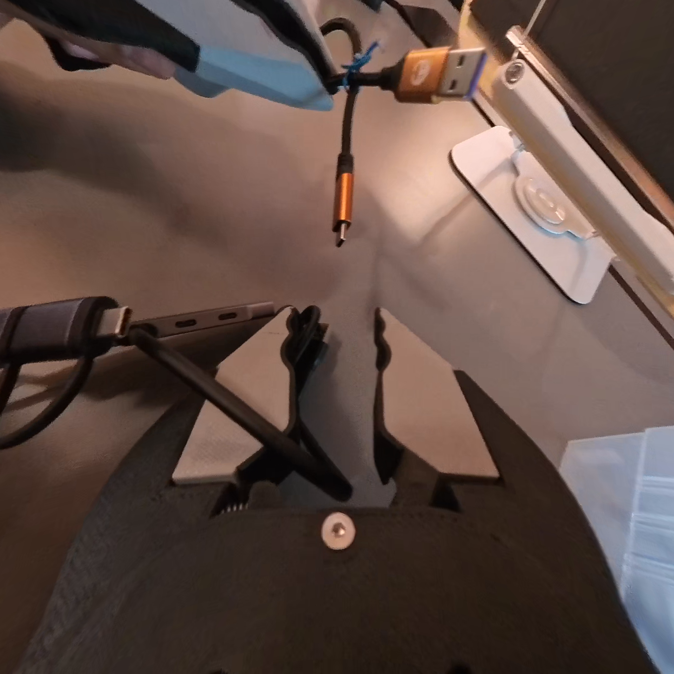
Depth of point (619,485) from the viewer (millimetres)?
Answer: about 172 mm
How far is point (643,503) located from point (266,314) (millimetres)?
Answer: about 234 mm
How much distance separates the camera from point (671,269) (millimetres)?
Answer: about 196 mm
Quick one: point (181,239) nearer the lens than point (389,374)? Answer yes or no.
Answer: no
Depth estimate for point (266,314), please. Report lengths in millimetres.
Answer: about 165 mm
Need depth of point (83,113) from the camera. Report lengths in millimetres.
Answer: about 171 mm
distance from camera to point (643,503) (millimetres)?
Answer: about 155 mm
